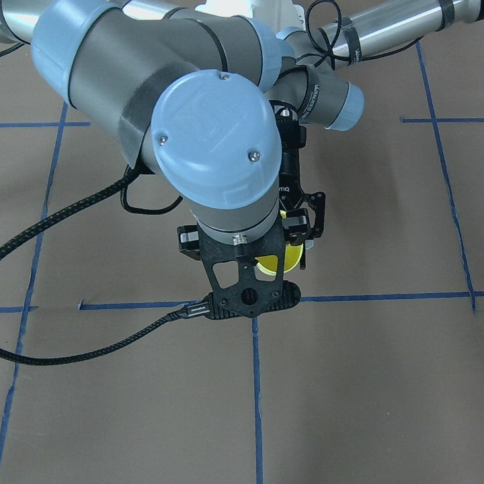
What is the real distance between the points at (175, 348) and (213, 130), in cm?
59.8
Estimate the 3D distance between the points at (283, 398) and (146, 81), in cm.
60.0
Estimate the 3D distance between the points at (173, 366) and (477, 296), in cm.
55.8
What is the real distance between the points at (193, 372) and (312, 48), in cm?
57.5
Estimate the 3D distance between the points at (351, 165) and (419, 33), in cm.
27.3
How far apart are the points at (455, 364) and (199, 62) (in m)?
0.67
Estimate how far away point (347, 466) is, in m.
0.73
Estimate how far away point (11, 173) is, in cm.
92.3
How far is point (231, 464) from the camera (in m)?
0.73
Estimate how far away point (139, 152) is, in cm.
30.7
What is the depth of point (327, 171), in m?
0.96
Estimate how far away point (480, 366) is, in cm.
80.8
